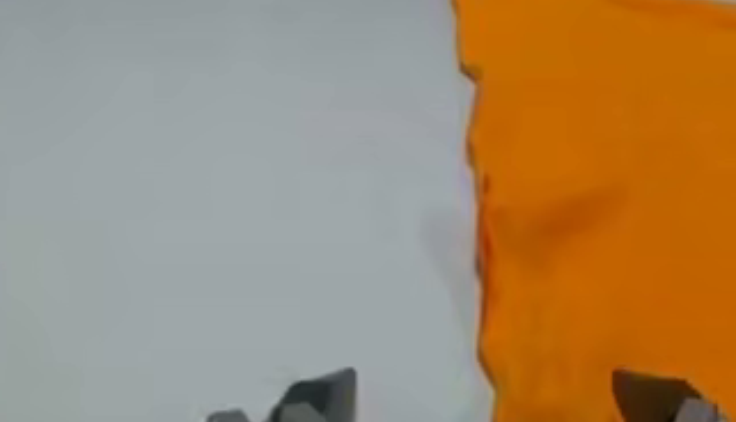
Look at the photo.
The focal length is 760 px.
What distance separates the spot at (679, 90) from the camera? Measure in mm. 433 millimeters.
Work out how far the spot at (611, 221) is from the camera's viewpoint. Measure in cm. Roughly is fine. 32 centimeters.
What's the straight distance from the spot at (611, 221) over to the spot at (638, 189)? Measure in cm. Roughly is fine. 3 centimeters.
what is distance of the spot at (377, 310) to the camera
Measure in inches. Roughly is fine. 11 inches.
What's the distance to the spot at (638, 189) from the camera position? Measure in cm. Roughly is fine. 34 centimeters.
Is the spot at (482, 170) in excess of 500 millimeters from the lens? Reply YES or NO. NO.
